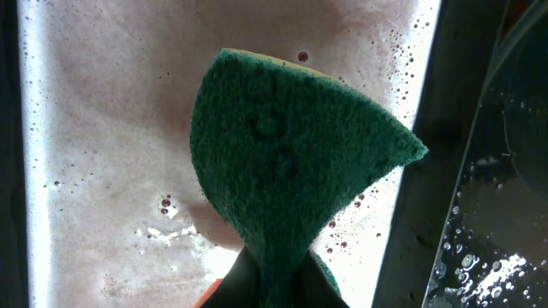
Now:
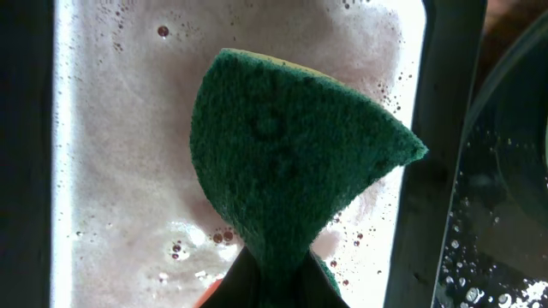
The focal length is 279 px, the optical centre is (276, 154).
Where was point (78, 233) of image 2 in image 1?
[56, 183]
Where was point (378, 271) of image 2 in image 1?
[378, 234]
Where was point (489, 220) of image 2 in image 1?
[492, 187]
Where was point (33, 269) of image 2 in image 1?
[6, 219]
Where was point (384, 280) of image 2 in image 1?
[383, 242]
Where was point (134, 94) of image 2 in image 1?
[116, 26]
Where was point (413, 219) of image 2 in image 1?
[418, 180]
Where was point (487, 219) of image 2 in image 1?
[491, 186]
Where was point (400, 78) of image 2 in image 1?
[416, 26]
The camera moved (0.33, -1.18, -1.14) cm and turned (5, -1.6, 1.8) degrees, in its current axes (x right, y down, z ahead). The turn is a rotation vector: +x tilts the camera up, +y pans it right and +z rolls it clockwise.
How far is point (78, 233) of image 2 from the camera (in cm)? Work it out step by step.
In image 1: (56, 183)
Lens distortion: small
Without the rotation = (56, 183) rotated by (-5, 1.6, -1.8) degrees = (67, 214)
Disparity in y = 214 − 233 = -19 px
Pixels from centre = 214 − 154 = 60 px
Depth = (focal length × move down − pixels from centre × move ahead) / disparity = (279 × (-1.18) − 60 × (-1.14)) / (-19) = (-329.22 − (-68.4)) / (-19) = -260.82 / (-19) = 13.7 cm
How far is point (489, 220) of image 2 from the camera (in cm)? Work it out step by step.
In image 1: (492, 187)
Lens distortion: small
Without the rotation = (492, 187) rotated by (-5, 1.6, -1.8) degrees = (509, 206)
Disparity in x = 509 − 489 = 20 px
Pixels from centre = 509 − 276 = 233 px
Depth = (focal length × move right − pixels from centre × move ahead) / disparity = (279 × 0.33 − 233 × (-1.14)) / 20 = (92.07 − (-265.62)) / 20 = 357.69 / 20 = 17.9 cm
